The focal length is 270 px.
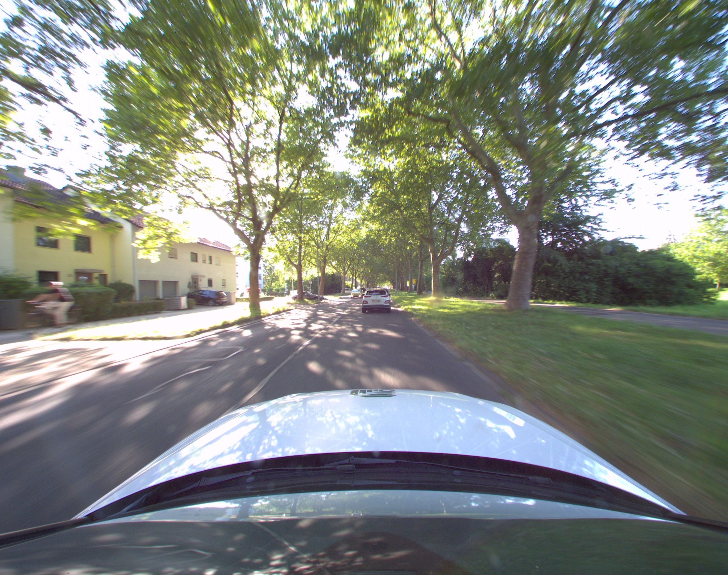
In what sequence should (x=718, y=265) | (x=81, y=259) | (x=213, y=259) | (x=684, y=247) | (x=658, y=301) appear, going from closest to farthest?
(x=658, y=301), (x=81, y=259), (x=213, y=259), (x=718, y=265), (x=684, y=247)

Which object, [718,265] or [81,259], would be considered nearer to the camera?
[81,259]

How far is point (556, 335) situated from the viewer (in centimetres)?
664

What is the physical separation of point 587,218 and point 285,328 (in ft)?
74.2

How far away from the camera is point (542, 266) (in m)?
20.8

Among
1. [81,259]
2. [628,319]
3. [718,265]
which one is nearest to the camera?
[628,319]

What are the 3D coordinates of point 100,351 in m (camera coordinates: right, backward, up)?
(-6.86, -6.97, -1.66)

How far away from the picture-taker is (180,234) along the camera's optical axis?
18756 millimetres

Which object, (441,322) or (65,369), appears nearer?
(65,369)

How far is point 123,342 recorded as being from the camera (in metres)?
8.28

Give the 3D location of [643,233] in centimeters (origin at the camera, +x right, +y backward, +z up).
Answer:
(1958, -1946, 369)

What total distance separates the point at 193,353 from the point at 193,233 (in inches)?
606

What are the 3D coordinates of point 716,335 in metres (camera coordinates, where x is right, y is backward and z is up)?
(7.30, -5.73, -1.03)

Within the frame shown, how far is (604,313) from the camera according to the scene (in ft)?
35.0

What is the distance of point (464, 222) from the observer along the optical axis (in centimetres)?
1716

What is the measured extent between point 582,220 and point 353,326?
20.0 metres

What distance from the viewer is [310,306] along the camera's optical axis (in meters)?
24.7

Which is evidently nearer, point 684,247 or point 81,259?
point 81,259

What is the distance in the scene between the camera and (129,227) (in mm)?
21786

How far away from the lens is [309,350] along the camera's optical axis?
22.1ft

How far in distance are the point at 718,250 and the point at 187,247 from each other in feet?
224

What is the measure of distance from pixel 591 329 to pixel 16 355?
14.3 metres

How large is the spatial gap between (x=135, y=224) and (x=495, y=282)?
107 feet
